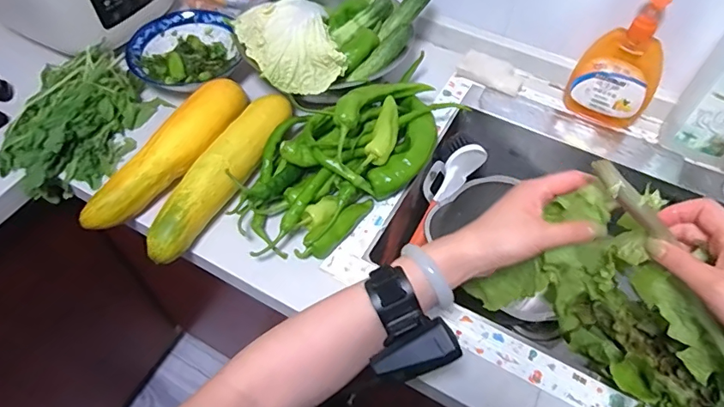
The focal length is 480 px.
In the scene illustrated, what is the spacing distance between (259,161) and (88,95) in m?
0.256

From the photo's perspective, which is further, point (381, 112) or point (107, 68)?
point (107, 68)

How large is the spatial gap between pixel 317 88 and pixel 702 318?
1.584ft

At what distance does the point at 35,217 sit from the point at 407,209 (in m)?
0.519

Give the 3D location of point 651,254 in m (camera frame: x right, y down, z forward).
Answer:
(0.235, 0.041, 0.390)

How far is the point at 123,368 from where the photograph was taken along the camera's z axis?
89.6 cm

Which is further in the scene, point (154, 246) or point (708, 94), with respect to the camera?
point (708, 94)

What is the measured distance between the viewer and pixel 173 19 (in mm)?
756

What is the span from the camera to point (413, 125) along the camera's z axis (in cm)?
63.2

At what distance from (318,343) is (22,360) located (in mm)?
605

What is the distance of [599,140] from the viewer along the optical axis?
0.727 meters

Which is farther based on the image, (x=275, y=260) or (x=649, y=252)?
(x=275, y=260)

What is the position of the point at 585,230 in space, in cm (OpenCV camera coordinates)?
(18.9, 2.3, 40.7)

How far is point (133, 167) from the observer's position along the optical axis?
0.574 metres

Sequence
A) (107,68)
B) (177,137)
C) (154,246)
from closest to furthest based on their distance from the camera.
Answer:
(154,246) → (177,137) → (107,68)

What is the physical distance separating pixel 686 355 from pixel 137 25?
2.703 feet

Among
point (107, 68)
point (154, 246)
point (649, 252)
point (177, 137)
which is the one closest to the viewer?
point (649, 252)

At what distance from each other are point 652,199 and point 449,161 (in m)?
0.330

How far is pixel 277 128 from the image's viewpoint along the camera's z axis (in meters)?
0.634

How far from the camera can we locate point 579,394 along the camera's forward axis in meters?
0.493

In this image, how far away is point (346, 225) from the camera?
576mm

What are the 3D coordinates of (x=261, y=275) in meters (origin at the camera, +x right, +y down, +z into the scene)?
(-0.120, 0.085, 0.573)

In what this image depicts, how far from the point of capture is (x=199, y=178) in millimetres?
564
